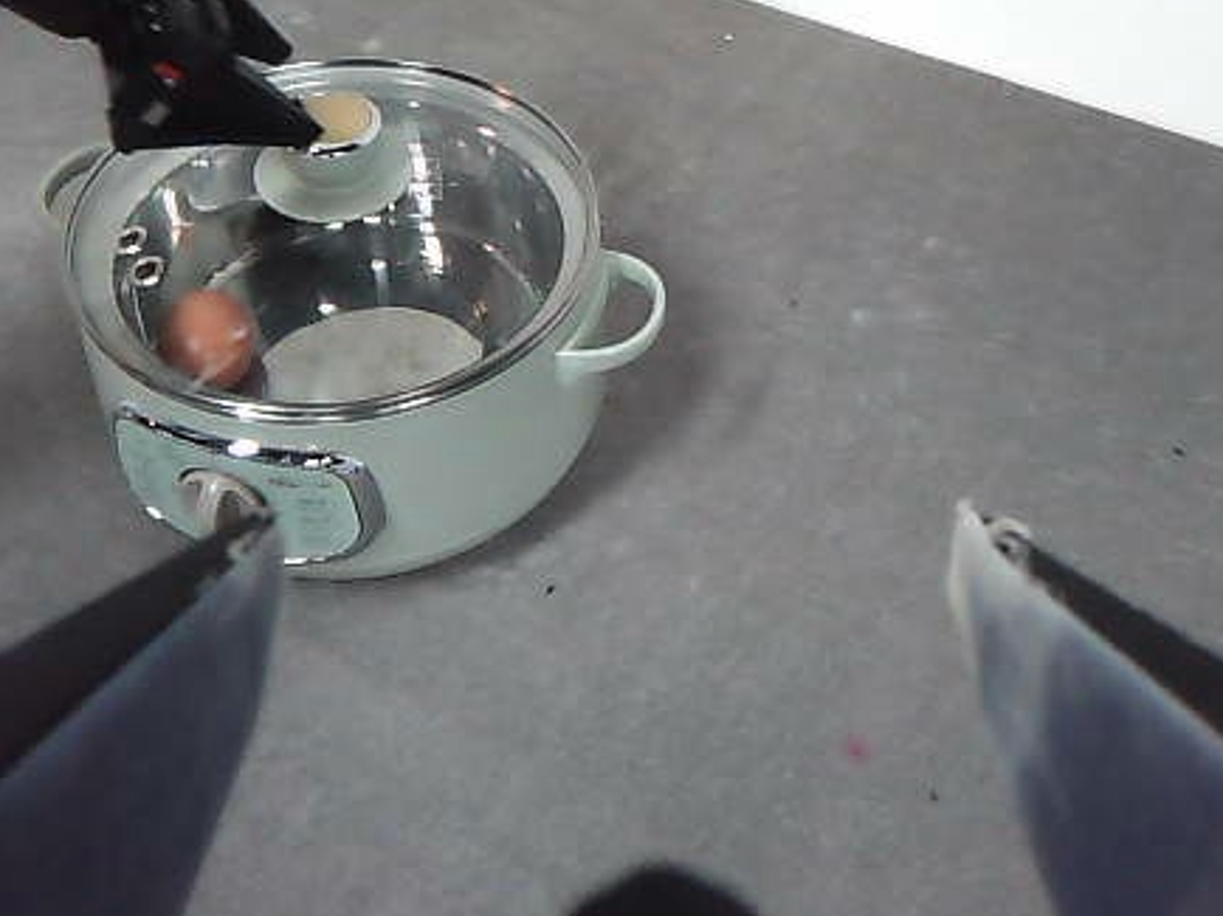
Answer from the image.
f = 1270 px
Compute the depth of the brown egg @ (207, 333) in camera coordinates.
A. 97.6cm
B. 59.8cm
B.
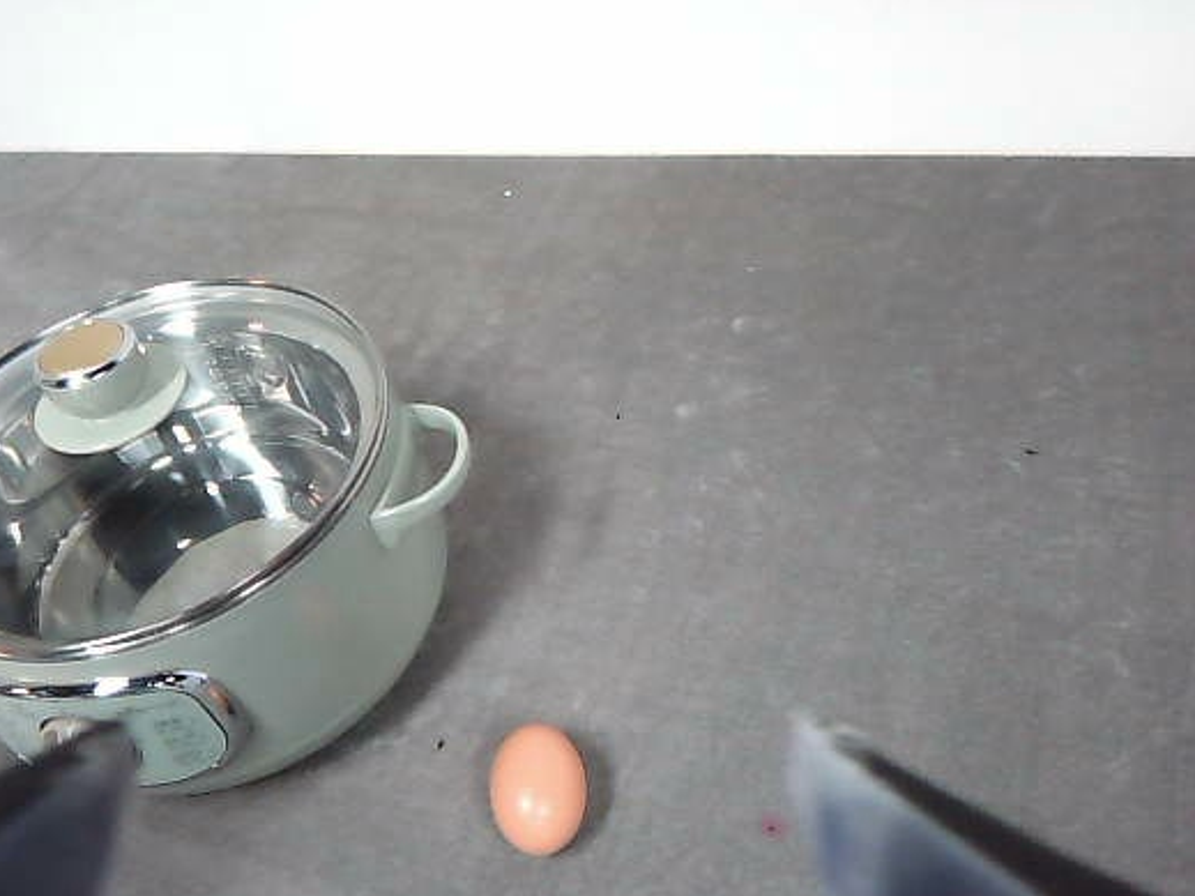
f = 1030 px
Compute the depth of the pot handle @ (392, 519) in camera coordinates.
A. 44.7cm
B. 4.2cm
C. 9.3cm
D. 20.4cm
A.
